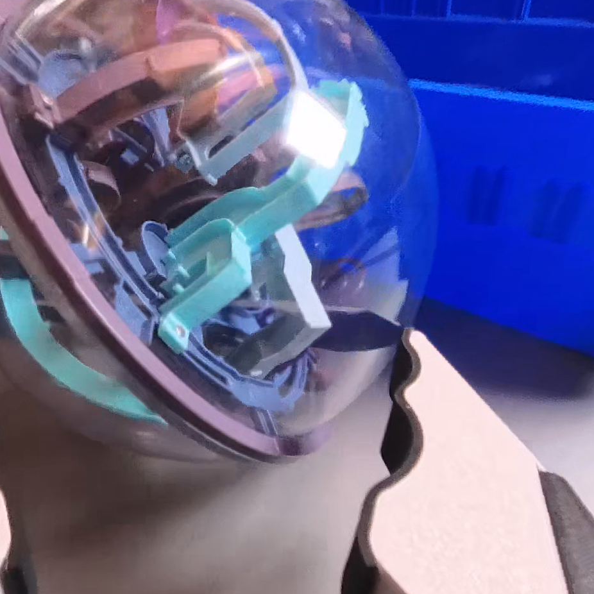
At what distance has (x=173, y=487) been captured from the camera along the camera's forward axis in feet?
0.628

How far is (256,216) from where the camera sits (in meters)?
0.112

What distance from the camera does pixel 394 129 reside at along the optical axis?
0.139 m

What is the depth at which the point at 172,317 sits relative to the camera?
10.0 cm

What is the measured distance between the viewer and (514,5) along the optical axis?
14.33 inches
